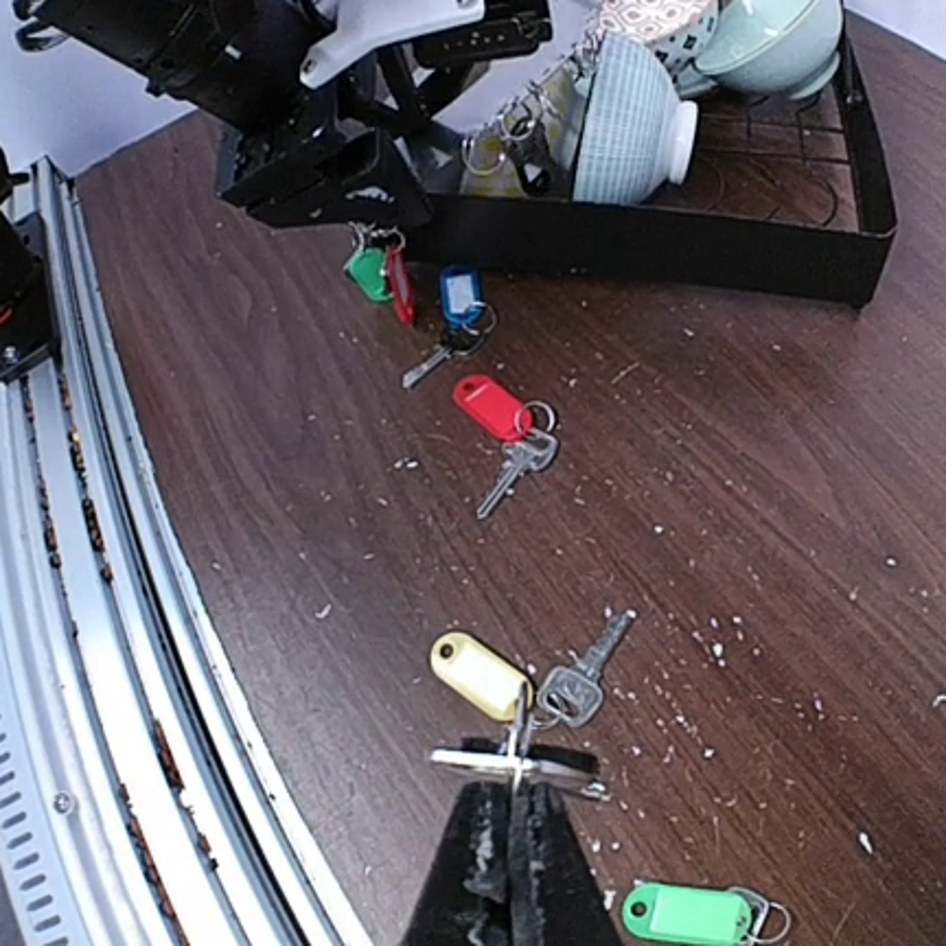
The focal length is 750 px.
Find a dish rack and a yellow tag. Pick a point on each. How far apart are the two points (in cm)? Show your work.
Dish rack: at (747, 195), depth ≈ 43.2 cm
Yellow tag: at (471, 671), depth ≈ 29.6 cm
Gap across the image ≈ 29.4 cm
Depth gap = 43.2 − 29.6 = 13.6 cm
Straight-line distance = √(gap across the image² + depth gap²) = √(29.4² + 13.6²) = 32.4 cm
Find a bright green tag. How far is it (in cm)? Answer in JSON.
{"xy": [660, 912], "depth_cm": 23.0}
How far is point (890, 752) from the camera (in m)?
0.25
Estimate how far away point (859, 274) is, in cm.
34.6
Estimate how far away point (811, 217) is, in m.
0.41
